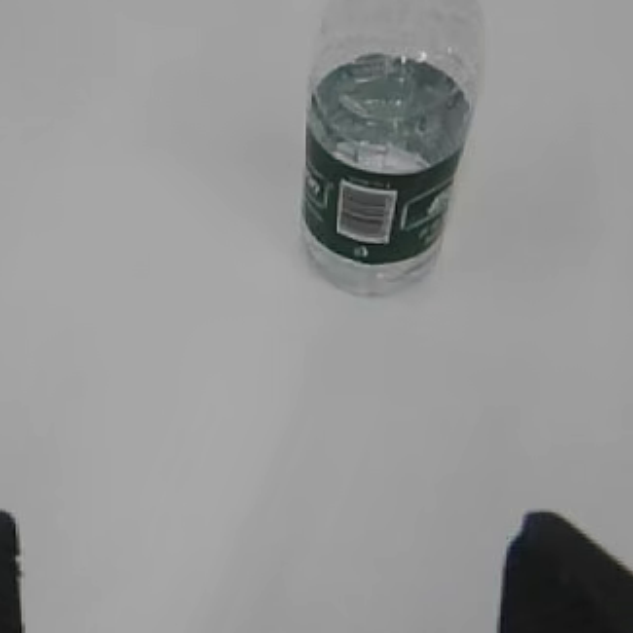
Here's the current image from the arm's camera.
Input: Figure out whether the bottle near <400, 53> lies left or right of the hand. Reply in plain English.
Output: To grasp the bottle near <400, 53>, the jaws have to slide right.
Input: In gripper-forward terms, how far away is the bottle near <400, 53> from the tips (mm)? Reply in plain English.
Output: The gripper's remaining advance to be level with the bottle near <400, 53> is 222 millimetres.
Input: How much higher or lower than the tool line is the bottle near <400, 53>, as seen by the wrist camera (mm)? Reply in plain English.
Output: Viewed through the wrist-mounted camera, the bottle near <400, 53> is displaced vertically from the gripper's boresight by 32 millimetres up.
